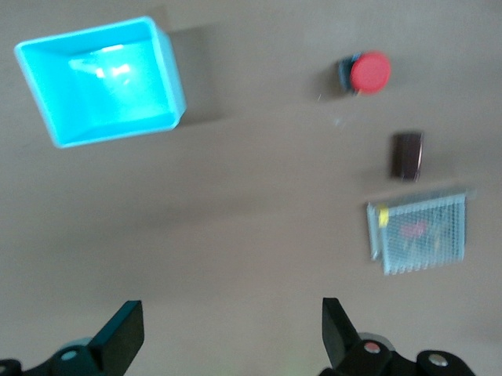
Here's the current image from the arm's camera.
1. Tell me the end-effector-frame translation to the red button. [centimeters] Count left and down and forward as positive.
(-12.7, -16.7, +15.2)
